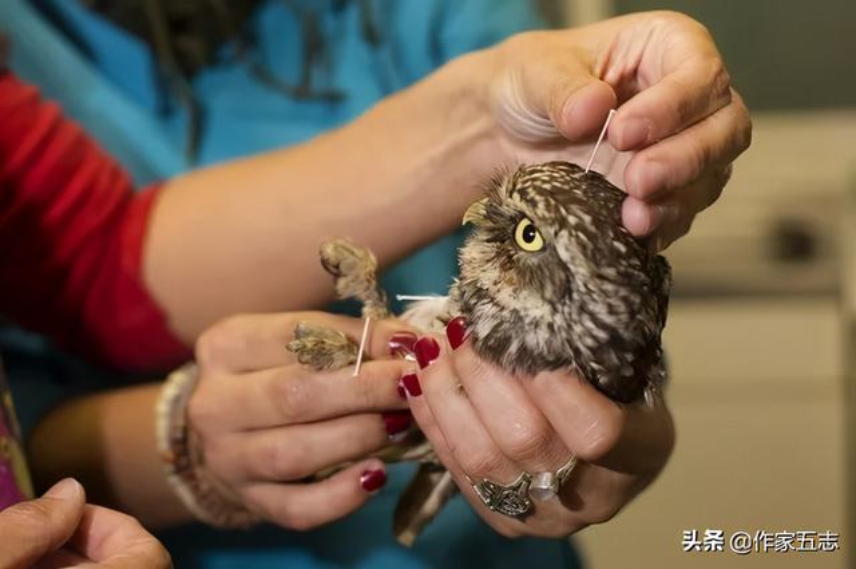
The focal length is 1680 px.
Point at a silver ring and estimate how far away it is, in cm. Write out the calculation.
Location: (506, 496)
Opposite edges: (475, 492), (531, 500)
Apparent size = sqrt((531 - 475)^2 + (500 - 492)^2) = 57 px
True size ≈ 2.3 cm
Depth = focal length * true size / apparent size = 1680 * 2.3 / 57 = 67.8 cm
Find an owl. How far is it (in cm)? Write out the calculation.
Location: (527, 299)
Opposite edges: (300, 360), (645, 248)
Apparent size = sqrt((645 - 300)^2 + (360 - 248)^2) = 363 px
True size ≈ 13.8 cm
Depth = focal length * true size / apparent size = 1680 * 13.8 / 363 = 63.9 cm
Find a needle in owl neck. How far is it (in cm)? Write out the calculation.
Location: (599, 139)
Opposite edges: (586, 173), (613, 109)
Apparent size = sqrt((613 - 586)^2 + (173 - 109)^2) = 69 px
True size ≈ 2.6 cm
Depth = focal length * true size / apparent size = 1680 * 2.6 / 69 = 63.3 cm
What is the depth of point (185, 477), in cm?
84.1
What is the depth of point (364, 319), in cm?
74.2
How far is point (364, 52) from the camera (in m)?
0.95
